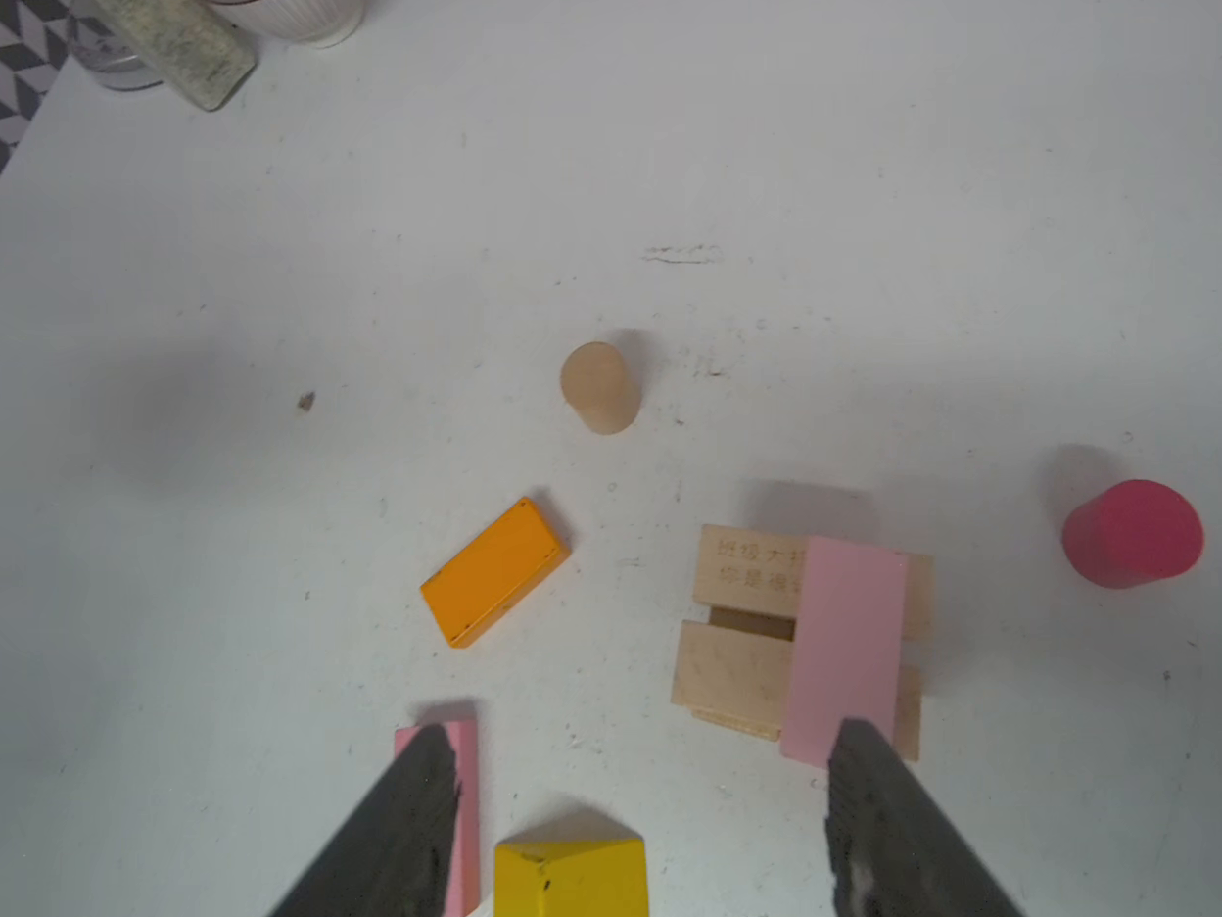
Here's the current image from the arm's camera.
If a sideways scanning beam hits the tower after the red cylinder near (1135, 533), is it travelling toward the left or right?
left
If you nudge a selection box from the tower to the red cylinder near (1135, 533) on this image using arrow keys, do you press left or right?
right
